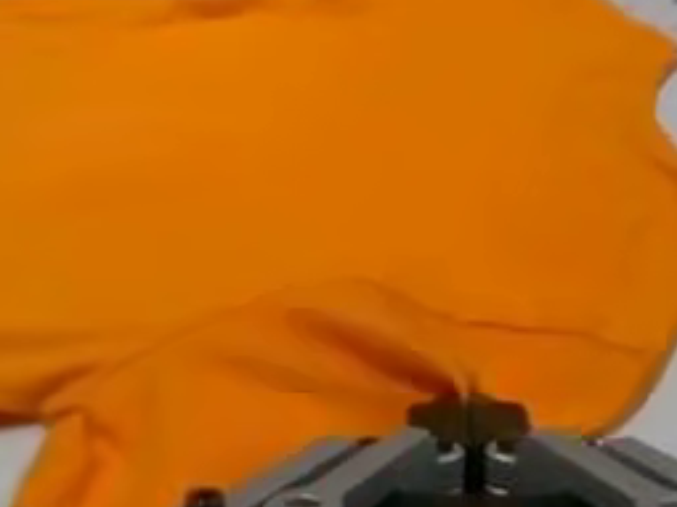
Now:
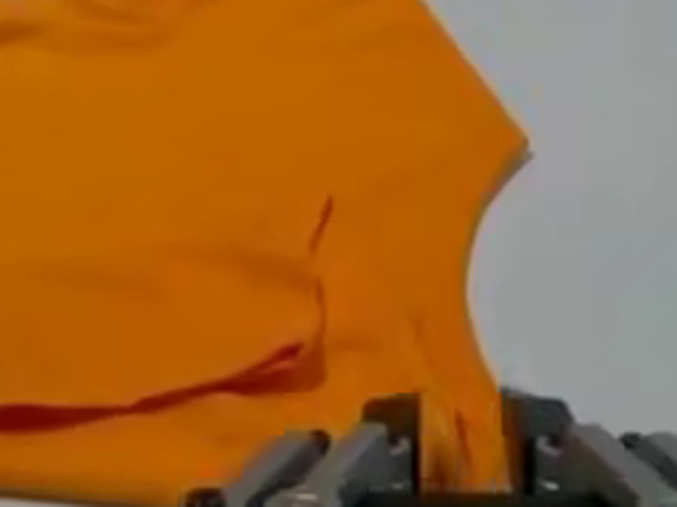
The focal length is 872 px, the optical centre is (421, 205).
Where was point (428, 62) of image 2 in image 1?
[620, 129]
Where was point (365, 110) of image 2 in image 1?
[569, 171]
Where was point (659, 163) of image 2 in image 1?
out of view
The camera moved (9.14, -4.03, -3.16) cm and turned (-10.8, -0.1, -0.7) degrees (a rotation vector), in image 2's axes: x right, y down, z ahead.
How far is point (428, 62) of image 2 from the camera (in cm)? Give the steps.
In image 1: (620, 129)
Lens distortion: small
Corrected for the turn = (620, 129) rotated by (10.8, 0.1, 0.7) degrees = (631, -39)
Disparity in x = 631 - 428 = 203 px
Pixels from centre = 631 - 421 = 210 px
Depth = (focal length × move right - pixels from centre × move ahead) / disparity = (872 × 9.14 - 210 × (-3.16)) / 203 = (7970.08 - (-663.6)) / 203 = 8633.68 / 203 = 42.5 cm
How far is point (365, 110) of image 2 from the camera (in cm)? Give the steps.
In image 1: (569, 171)
Lens distortion: small
Corrected for the turn = (569, 171) rotated by (10.8, 0.1, 0.7) degrees = (576, 5)
Disparity in x = 576 - 365 = 211 px
Pixels from centre = 576 - 421 = 155 px
Depth = (focal length × move right - pixels from centre × move ahead) / disparity = (872 × 9.14 - 155 × (-3.16)) / 211 = (7970.08 - (-489.8)) / 211 = 8459.88 / 211 = 40.1 cm
